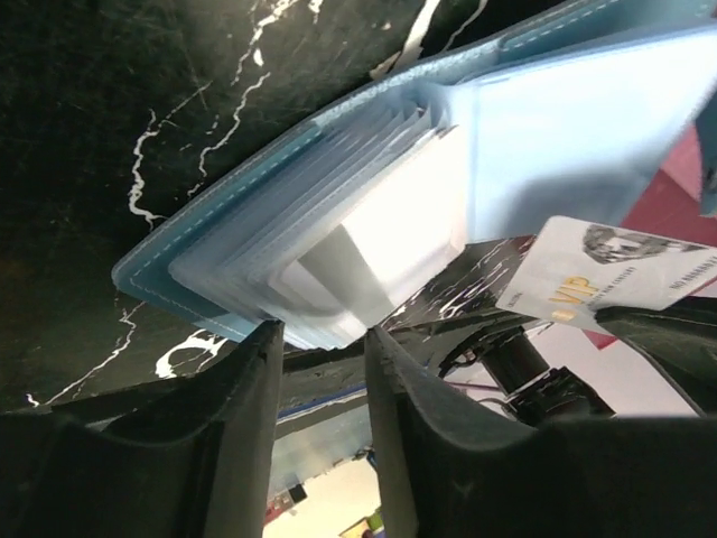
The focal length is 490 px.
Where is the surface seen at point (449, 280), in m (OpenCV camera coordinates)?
(0.052, 0.007, 0.285)

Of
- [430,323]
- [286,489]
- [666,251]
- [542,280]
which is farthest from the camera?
[286,489]

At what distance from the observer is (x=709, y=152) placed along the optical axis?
137 mm

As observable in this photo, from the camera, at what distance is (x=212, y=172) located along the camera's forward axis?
0.341ft

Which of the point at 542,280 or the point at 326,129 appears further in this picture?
the point at 542,280

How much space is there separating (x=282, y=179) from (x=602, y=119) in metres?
0.079

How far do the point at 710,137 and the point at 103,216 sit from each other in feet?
0.508

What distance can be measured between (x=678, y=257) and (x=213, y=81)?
0.481ft

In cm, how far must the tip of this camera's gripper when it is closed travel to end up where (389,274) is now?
2.7

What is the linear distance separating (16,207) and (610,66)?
12.1 centimetres

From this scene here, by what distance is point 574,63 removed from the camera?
0.104 m

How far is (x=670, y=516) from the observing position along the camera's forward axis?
3.6cm

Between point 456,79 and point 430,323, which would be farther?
point 430,323

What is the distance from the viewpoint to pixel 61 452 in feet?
0.140

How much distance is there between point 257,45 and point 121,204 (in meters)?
0.042

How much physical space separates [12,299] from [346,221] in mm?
76

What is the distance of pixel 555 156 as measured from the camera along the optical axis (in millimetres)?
134

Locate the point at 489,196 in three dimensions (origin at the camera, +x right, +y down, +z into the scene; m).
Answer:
(0.040, -0.022, 0.151)

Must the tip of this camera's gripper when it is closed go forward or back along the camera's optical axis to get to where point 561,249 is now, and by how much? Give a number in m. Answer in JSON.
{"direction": "forward", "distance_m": 0.021}

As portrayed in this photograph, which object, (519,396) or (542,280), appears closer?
(542,280)

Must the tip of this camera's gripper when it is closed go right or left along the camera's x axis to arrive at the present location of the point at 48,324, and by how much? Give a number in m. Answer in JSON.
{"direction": "left", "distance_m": 0.065}

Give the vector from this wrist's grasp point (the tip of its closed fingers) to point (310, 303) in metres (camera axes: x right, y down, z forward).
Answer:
(-0.001, -0.010, -0.018)

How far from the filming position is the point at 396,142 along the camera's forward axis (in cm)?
10.6

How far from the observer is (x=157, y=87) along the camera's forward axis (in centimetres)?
8.0

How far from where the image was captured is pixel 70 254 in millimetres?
100

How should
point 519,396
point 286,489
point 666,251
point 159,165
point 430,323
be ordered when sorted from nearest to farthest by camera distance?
point 159,165, point 666,251, point 430,323, point 519,396, point 286,489

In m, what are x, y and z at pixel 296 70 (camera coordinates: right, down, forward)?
(-0.012, -0.039, 0.094)
